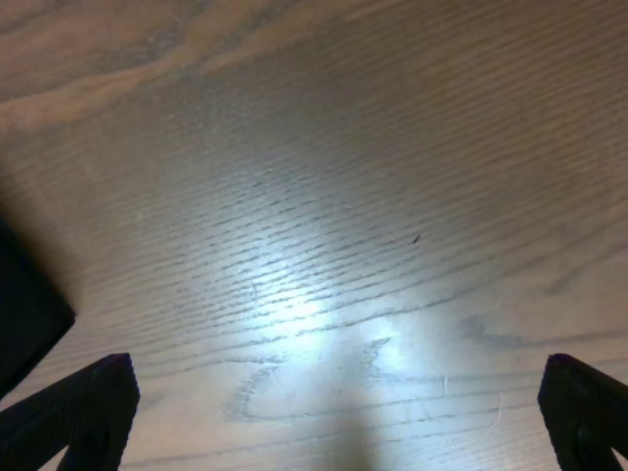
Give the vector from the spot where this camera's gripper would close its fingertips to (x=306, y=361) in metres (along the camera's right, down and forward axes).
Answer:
(-0.009, 0.048, 0.185)

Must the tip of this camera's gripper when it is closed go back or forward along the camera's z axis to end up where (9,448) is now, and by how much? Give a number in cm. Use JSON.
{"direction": "back", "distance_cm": 3.2}

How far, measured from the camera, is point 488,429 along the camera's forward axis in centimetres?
29.4

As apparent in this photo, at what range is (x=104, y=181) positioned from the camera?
0.782ft

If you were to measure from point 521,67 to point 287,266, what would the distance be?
16.1 cm

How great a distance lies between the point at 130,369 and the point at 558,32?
0.725ft

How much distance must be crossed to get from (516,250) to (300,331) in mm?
139

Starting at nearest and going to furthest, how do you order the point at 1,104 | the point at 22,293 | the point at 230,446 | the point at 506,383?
the point at 1,104
the point at 22,293
the point at 506,383
the point at 230,446

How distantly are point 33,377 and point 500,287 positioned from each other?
0.316 meters

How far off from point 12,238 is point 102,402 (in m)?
0.220

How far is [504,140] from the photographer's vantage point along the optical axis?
21.3cm

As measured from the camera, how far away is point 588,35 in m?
0.191

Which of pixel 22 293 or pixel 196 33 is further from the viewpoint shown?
pixel 22 293

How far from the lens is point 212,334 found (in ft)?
0.904

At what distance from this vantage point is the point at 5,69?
0.218 m

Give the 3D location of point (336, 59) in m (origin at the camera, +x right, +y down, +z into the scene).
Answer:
(0.011, -0.085, 0.204)

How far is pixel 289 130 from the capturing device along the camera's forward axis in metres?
0.219

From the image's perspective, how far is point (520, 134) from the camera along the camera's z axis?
0.211m

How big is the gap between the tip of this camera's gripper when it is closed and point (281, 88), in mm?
160

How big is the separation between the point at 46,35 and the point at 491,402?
1.101 feet

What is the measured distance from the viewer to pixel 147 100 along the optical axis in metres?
0.218

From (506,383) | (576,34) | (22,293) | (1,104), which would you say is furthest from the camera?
(506,383)

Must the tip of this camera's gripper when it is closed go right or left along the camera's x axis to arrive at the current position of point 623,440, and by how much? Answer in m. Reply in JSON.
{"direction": "right", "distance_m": 0.046}

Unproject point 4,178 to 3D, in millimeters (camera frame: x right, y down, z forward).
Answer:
(-171, -32, 242)

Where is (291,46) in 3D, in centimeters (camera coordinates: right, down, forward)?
(-1.1, -9.1, 20.3)

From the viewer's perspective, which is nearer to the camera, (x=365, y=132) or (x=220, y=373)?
(x=365, y=132)

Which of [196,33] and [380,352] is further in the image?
[380,352]
